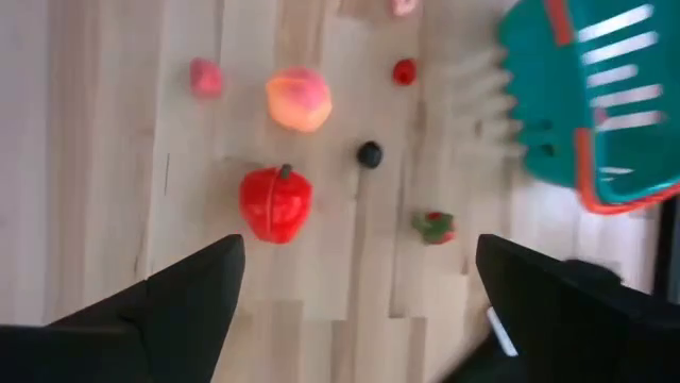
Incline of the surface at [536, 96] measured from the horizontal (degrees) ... 77 degrees
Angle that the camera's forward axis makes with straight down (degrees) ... 16 degrees
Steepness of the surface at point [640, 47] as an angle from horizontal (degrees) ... 82 degrees
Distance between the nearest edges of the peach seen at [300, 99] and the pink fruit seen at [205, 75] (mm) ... 38 millimeters
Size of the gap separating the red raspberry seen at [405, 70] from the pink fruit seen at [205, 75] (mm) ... 154 millimeters
